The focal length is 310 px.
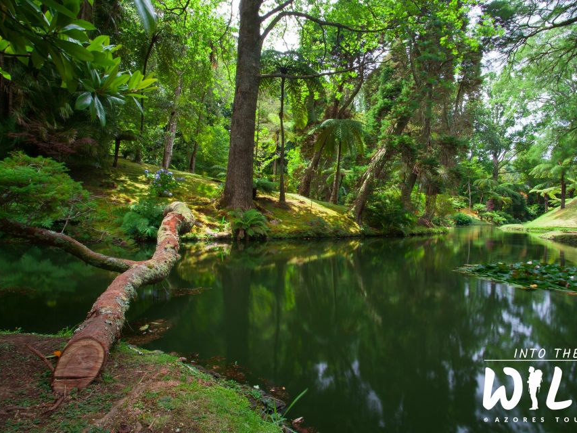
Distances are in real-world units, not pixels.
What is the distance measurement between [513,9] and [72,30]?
403 inches

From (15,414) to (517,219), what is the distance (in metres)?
41.9

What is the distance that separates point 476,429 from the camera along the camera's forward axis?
1.58 meters

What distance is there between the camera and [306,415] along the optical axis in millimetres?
1673

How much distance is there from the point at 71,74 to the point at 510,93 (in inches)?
827

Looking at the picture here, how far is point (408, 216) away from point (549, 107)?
362 inches

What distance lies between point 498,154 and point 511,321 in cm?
4117

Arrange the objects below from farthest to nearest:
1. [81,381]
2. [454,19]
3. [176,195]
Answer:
[176,195] → [454,19] → [81,381]

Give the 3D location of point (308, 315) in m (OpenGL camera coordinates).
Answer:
(0.21, -1.05, -3.25)

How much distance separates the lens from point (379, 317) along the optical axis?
3.20 metres

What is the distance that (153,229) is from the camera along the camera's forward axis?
7145mm

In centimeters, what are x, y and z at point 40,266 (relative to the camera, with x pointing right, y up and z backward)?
(-370, -74, -469)

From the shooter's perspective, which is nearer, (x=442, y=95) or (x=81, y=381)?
(x=81, y=381)

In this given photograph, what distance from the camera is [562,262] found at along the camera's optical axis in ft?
22.5

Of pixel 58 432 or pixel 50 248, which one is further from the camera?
pixel 50 248

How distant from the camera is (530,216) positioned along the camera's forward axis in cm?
3457

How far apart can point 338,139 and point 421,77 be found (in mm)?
4199

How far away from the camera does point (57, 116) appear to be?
8294 millimetres

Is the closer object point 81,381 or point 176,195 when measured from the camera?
point 81,381

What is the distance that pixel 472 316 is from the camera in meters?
3.23

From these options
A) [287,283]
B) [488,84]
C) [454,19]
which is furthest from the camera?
[488,84]

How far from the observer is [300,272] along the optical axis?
17.2 ft

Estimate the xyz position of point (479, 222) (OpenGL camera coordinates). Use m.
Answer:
(20.31, -0.69, -32.17)
